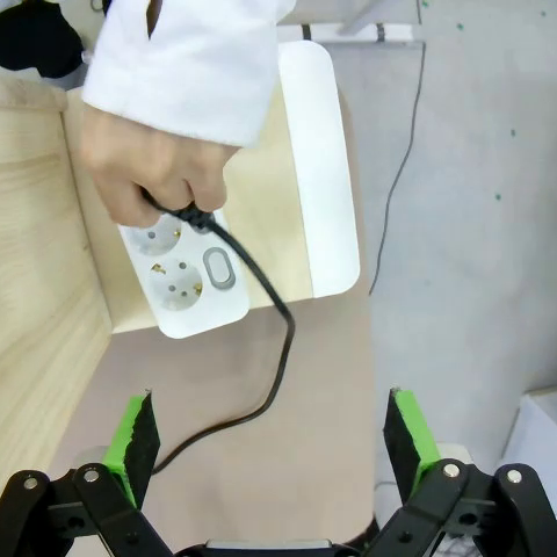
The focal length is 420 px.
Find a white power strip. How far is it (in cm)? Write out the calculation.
Location: (188, 272)
Edges: (141, 285), (235, 254)
Apparent size = √((235 − 141)² + (285 − 254)²) = 99 px
Real size ≈ 6.9 cm
Depth = focal length × real size / apparent size = 420 × 6.9 / 99 = 29.3 cm
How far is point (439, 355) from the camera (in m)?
1.495
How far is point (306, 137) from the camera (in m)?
0.298
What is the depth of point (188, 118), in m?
0.170
